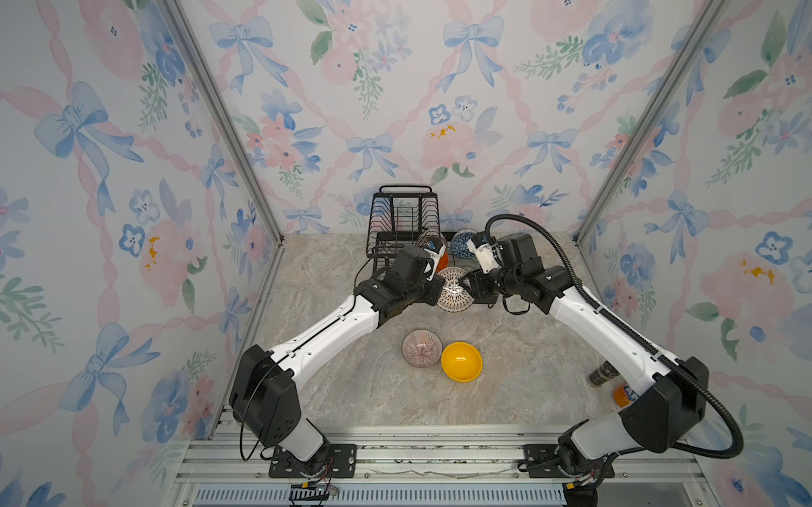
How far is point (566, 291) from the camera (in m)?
0.542
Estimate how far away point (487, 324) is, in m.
0.995
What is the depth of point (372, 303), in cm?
55.2
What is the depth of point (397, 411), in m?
0.829
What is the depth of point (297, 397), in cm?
44.2
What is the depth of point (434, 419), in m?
0.818
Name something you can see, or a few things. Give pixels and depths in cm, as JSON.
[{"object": "yellow plastic bowl", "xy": [462, 361], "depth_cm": 87.8}]
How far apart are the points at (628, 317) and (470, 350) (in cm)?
54.1
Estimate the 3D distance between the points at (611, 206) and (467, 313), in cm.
63.5
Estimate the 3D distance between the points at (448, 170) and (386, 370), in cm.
66.7
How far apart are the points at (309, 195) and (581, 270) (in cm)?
101.2
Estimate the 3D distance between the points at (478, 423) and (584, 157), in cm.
87.2
